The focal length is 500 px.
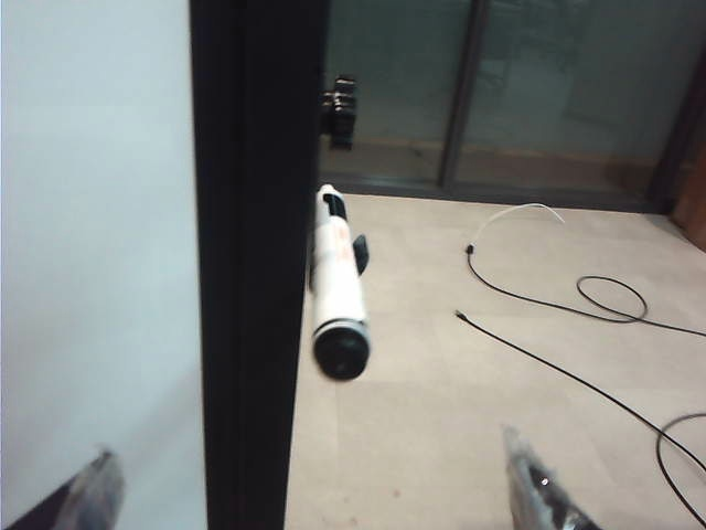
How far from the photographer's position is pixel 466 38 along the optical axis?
6.795 feet

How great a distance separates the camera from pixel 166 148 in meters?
0.154

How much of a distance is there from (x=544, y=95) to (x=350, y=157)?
90.1 cm

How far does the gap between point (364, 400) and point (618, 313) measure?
39.69 inches

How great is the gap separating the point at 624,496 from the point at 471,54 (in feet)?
5.585

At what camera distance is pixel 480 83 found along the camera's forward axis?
2.185 m

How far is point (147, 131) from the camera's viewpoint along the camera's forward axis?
0.495 ft

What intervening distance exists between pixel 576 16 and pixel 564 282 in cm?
110.8

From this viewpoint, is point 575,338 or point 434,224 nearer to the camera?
point 575,338

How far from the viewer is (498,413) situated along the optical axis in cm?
126.3

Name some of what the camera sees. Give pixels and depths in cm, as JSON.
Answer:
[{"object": "pen", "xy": [337, 283], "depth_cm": 15.4}, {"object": "tan floor", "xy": [441, 374], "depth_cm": 136.5}]

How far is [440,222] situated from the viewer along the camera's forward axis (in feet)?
7.301

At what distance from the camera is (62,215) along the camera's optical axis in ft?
0.535

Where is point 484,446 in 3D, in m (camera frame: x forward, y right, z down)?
(1.170, 0.292, 0.425)

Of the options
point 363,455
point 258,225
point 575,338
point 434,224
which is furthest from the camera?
point 434,224

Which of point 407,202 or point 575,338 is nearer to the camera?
point 575,338

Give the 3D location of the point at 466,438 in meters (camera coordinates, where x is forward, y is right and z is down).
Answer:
(1.184, 0.251, 0.413)

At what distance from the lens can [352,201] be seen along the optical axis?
90.72 inches
